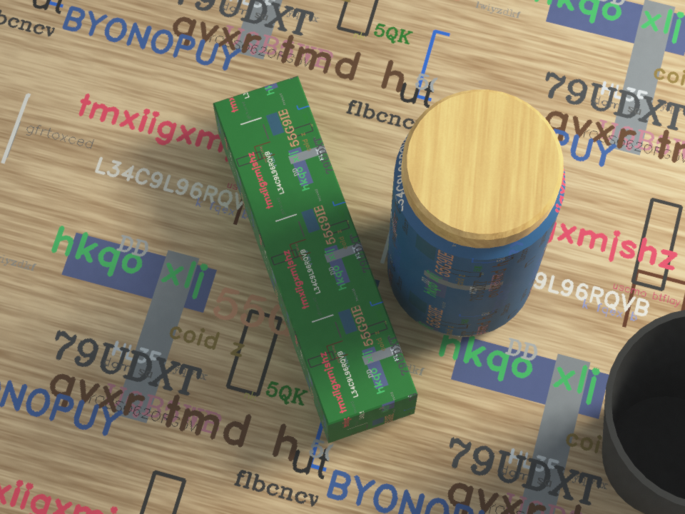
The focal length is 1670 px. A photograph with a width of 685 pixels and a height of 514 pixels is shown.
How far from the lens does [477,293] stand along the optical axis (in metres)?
0.77

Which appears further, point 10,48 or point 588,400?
point 10,48

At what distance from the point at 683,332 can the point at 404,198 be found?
14.6cm

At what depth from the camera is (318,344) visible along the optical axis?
807 millimetres

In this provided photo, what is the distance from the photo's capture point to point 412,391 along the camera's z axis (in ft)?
2.62

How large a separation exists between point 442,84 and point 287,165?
0.11 m

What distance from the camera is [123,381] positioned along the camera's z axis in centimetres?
84.4

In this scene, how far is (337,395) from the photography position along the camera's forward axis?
799mm

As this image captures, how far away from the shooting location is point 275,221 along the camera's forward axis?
826 mm

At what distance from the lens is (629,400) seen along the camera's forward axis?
0.82 metres

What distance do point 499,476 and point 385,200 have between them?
0.16 m

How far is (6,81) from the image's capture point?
89.7 cm

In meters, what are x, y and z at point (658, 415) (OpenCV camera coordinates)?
(0.158, 0.079, 0.834)

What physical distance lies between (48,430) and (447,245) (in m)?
0.24

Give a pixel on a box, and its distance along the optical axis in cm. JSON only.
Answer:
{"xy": [315, 260], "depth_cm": 82.0}

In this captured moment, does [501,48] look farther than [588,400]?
Yes

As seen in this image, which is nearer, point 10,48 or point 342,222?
point 342,222

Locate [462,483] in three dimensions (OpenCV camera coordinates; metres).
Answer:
(0.059, 0.112, 0.828)
